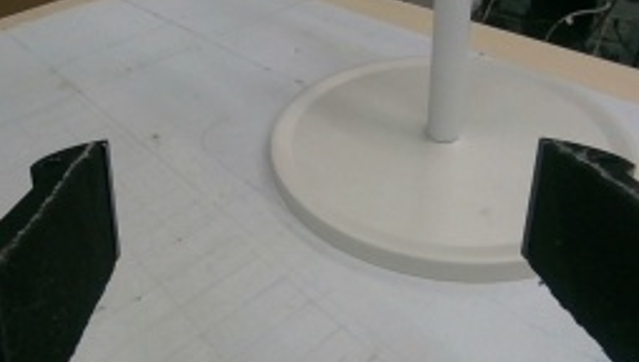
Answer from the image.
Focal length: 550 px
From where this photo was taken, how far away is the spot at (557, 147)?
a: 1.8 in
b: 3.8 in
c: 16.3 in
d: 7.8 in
b: 3.8 in
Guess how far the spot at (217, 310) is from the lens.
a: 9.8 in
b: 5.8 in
a: 9.8 in
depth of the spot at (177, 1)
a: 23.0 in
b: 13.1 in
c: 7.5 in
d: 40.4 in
a: 23.0 in
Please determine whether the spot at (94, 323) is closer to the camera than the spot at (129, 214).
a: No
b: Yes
b: Yes
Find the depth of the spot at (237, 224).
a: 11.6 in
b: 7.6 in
a: 11.6 in
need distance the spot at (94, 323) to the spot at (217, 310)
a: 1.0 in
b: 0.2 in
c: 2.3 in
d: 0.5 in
c: 2.3 in
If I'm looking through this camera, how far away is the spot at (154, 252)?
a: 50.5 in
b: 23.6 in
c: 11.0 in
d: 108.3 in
c: 11.0 in
